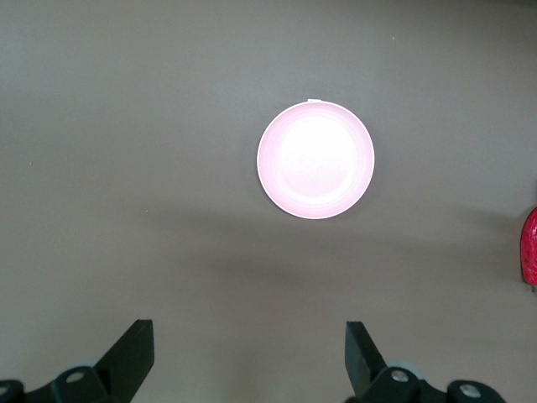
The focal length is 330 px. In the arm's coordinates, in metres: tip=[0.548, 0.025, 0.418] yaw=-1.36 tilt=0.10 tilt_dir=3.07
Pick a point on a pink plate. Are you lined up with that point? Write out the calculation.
Pink plate: pixel (315, 159)
Spot straight below the gripper: (271, 198)
Gap right in the picture: about 0.077 m
Gap up in the picture: about 0.064 m
Picture right, in the arm's axes = (cos(yaw), sin(yaw)) = (cos(-1.36), sin(-1.36)) = (0.209, -0.978)
Picture up, in the arm's axes = (-sin(yaw), cos(yaw)) = (0.978, 0.209)
Move = gap right * picture right + gap up * picture up = 0.077 * (0.209, -0.978) + 0.064 * (0.978, 0.209) = (0.079, -0.062) m
New position = tip + move = (0.548, 0.025) + (0.079, -0.062) = (0.627, -0.037) m
Length of the move = sqrt(0.079^2 + (-0.062)^2) = 0.100 m
Lined up (within 0.02 m)? 0.100 >= 0.02, so no
